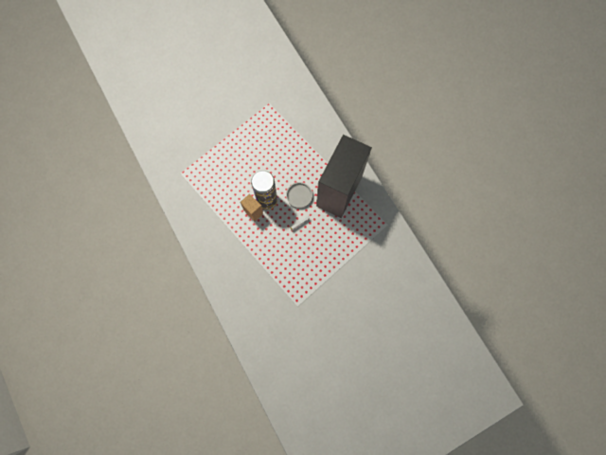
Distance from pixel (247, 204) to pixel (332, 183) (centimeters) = 22.0
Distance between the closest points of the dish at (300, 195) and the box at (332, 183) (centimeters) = 1.6
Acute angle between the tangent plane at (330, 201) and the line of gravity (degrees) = 0
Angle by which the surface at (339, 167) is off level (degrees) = 0
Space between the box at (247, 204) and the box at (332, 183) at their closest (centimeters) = 13.0
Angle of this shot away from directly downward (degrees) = 15
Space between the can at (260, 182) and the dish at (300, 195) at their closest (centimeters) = 2.1
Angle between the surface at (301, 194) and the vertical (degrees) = 90
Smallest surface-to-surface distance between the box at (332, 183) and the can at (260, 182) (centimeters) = 9.5
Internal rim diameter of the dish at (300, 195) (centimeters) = 6.0
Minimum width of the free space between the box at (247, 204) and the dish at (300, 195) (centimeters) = 6.6
